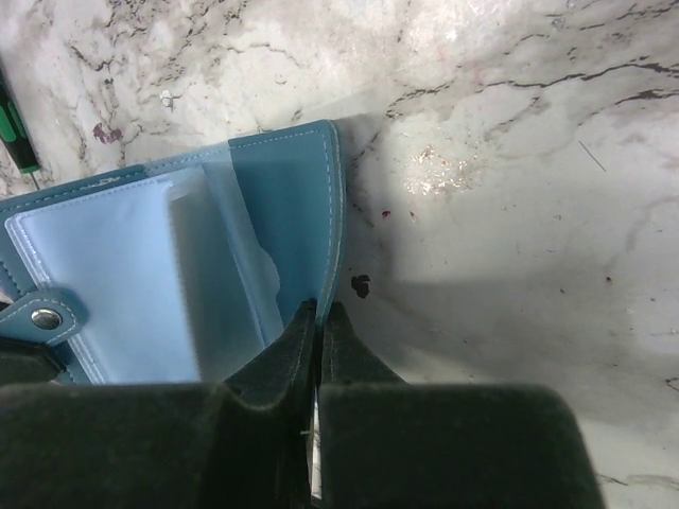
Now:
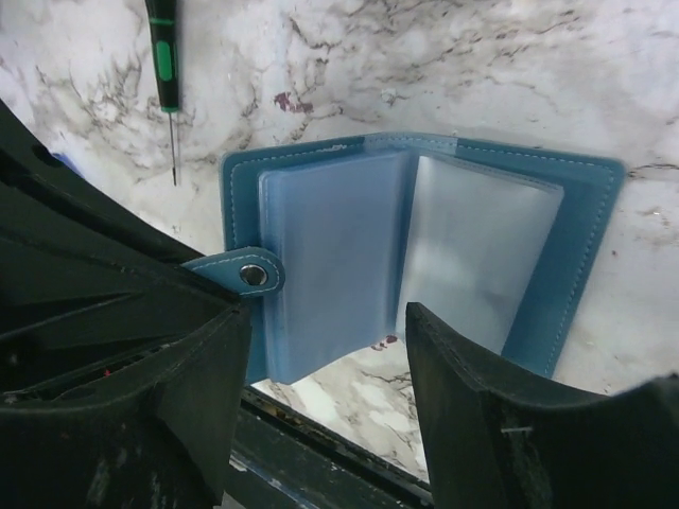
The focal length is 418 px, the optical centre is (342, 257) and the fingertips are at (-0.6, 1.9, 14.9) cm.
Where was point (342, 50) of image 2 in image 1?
[117, 64]
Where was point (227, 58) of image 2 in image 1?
[49, 104]
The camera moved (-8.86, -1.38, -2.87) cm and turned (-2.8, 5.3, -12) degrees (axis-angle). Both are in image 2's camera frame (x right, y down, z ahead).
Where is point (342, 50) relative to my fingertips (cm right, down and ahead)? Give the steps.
Match in image 1: (117, 64)
Lens distortion: small
With the camera's turn undone = (117, 64) rotated by (2.8, -5.3, 12) degrees = (110, -23)
Parallax in x = 110 - 342 = -232 px
Pixels from centre = 110 - 342 = -232 px
Depth = (focal length · move right - pixels from centre · move ahead) / parallax = (418 · (-8.86) - (-232) · (-2.87)) / (-232) = (-3703.48 - 665.84) / (-232) = -4369.32 / (-232) = 18.8 cm
Right of the camera = (x - centre x) · depth / focal length = (342 - 342) · 18.8 / 418 = 0.0 cm
Down from the camera = (y - centre y) · depth / focal length = (50 - 257) · 18.8 / 418 = -9.3 cm
Offset = (right, down, depth) - fingertips = (0.0, -9.3, 18.8) - (-0.6, 1.9, 14.9) = (0.6, -11.2, 3.9) cm
Between the fingers? no
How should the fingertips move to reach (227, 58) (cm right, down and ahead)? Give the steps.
Match in image 1: (49, 104)
Lens distortion: small
With the camera's turn undone = (49, 104) rotated by (2.8, -5.3, 12) degrees = (25, 1)
Parallax in x = 25 - 227 = -202 px
Pixels from centre = 25 - 342 = -317 px
Depth = (focal length · move right - pixels from centre · move ahead) / parallax = (418 · (-8.86) - (-317) · (-2.87)) / (-202) = (-3703.48 - 909.79) / (-202) = -4613.27 / (-202) = 22.8 cm
Right of the camera ≈ -6.4 cm
Down from the camera ≈ -11.0 cm
Offset = (right, down, depth) - fingertips = (-6.4, -11.0, 22.8) - (-0.6, 1.9, 14.9) = (-5.8, -12.9, 7.9) cm
Between the fingers? no
